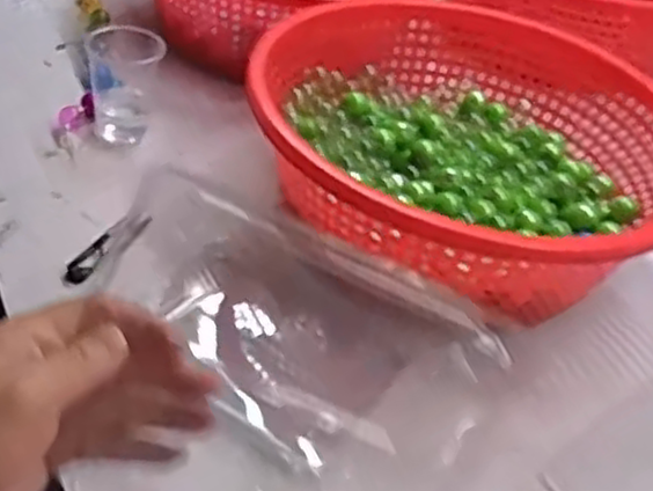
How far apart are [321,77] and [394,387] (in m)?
0.31

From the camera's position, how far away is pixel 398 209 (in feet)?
1.84

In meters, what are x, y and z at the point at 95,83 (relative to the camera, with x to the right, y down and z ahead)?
(-0.218, -0.153, 0.781)

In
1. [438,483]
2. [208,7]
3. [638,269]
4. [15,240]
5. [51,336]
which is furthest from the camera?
[208,7]

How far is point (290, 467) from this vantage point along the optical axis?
1.782ft

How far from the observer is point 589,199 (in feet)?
2.43

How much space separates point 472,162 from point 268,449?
0.35 m

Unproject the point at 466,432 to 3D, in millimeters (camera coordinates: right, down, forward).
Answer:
(92, 125, 583)

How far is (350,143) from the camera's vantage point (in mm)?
737

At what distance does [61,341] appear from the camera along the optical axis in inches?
14.31

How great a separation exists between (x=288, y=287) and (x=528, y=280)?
0.19 metres

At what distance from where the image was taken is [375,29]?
31.47 inches

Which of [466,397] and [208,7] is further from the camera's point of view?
[208,7]

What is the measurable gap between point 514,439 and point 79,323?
33.6 cm

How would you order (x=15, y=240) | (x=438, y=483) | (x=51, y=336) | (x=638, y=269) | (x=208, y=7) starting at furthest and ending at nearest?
(x=208, y=7) → (x=638, y=269) → (x=15, y=240) → (x=438, y=483) → (x=51, y=336)

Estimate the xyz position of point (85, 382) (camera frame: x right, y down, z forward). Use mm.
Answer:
(-104, 59, 358)

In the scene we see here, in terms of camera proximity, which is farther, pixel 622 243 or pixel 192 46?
pixel 192 46

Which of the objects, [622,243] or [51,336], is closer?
[51,336]

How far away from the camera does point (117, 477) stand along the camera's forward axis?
19.68 inches

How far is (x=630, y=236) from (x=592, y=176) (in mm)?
189

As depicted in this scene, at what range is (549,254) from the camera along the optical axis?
0.56 m

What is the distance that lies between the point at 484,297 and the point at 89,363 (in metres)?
0.34

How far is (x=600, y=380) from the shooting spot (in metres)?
0.64
